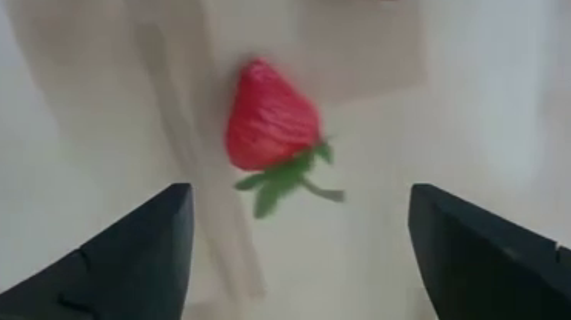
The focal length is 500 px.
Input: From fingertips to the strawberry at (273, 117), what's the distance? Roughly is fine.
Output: 7cm
